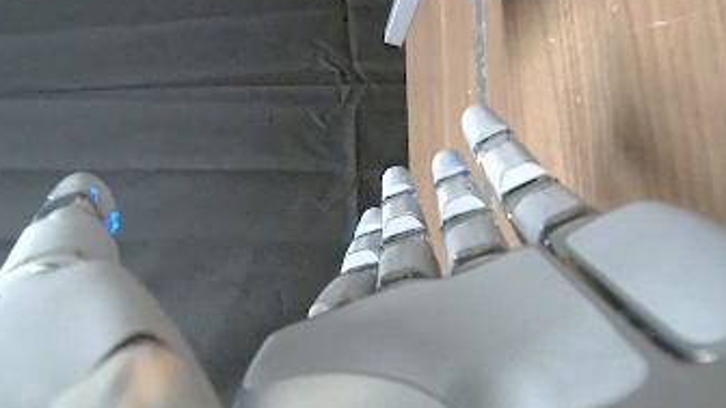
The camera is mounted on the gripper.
More than 20 cm between the camera and point (42, 7)?

Yes.

Can you tell how much farther the camera is from point (68, 26) than from point (536, 150)? Answer in centimeters. Round it.

30

What is the depth value of point (210, 150)? Answer in centimeters. Round it.

60

quick q: point (714, 42) farther from cam than point (634, 100)?

No.

What depth would a depth sensor at the camera report for point (316, 3)? Answer in centimeters. Round it.

64

Could you work out the distance between point (42, 7) and point (68, 26)? Answer in centimeters. Round it.

5

